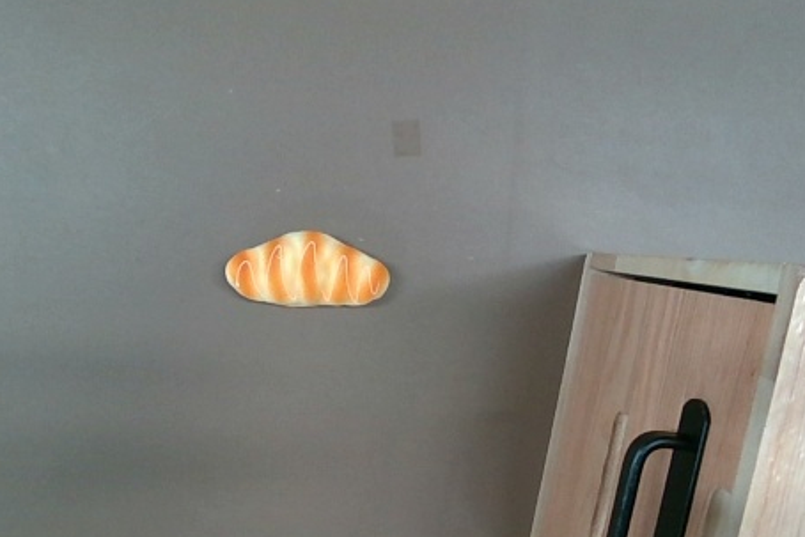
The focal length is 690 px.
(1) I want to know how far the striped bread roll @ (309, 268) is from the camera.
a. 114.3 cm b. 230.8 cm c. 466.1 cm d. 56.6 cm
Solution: d.
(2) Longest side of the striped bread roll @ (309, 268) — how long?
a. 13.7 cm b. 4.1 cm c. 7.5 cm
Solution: a.
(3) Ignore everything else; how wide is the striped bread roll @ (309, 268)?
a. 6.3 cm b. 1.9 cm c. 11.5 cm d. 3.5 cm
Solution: a.
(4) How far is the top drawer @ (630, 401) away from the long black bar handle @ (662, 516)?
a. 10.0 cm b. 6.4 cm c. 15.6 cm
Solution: a.
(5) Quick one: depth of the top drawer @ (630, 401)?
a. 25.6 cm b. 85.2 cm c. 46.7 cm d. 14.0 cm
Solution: c.
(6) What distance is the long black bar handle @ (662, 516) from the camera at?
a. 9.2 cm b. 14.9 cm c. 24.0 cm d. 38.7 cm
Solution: d.
